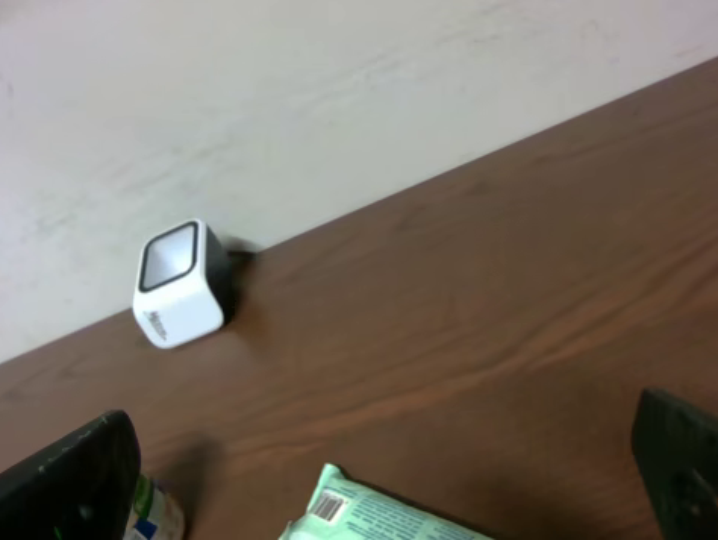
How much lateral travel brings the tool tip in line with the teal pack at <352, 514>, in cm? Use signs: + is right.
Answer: -1.1
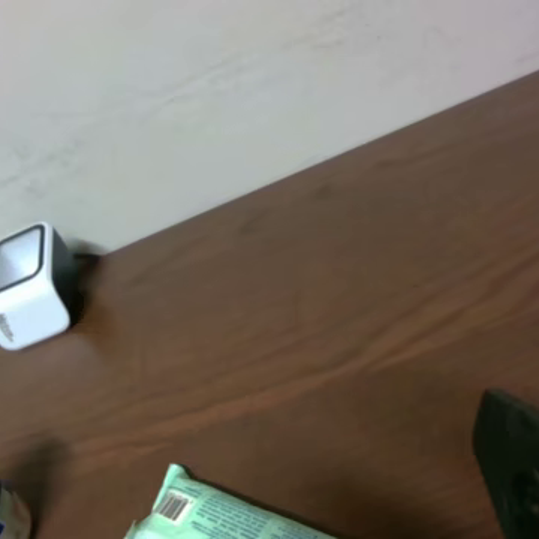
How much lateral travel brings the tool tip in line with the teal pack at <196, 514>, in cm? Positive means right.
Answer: -1.1
